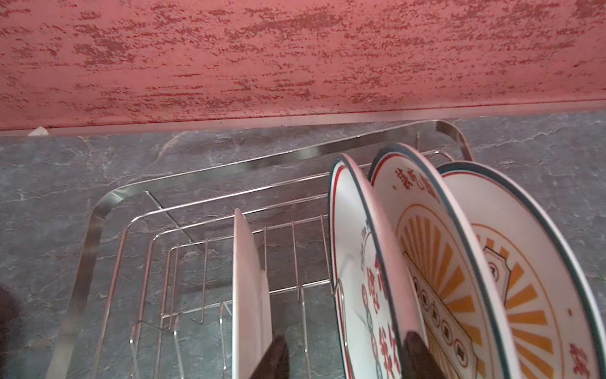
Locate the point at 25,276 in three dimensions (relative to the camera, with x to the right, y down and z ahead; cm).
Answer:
(-31.3, 9.1, 40.6)

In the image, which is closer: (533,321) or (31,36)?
(533,321)

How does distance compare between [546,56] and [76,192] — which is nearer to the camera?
[546,56]

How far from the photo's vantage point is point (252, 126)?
0.436 meters

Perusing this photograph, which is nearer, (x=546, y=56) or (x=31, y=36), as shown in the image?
(x=546, y=56)

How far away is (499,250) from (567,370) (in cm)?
5.9

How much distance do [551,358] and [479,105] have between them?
32.2cm

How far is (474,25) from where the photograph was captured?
29.9 cm

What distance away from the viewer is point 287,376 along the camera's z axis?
0.095 meters

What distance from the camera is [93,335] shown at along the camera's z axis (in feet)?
1.161

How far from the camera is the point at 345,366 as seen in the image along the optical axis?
25.1cm

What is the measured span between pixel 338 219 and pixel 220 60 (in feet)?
0.813

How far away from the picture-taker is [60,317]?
37.2 centimetres

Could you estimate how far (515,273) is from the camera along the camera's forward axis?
159 mm

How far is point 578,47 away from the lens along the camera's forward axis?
30.3 cm

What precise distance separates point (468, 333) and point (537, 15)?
30.6 centimetres

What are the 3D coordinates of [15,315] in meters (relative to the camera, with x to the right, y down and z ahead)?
(-0.304, 0.125, 0.384)

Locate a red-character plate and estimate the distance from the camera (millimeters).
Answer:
(351, 272), 243 millimeters
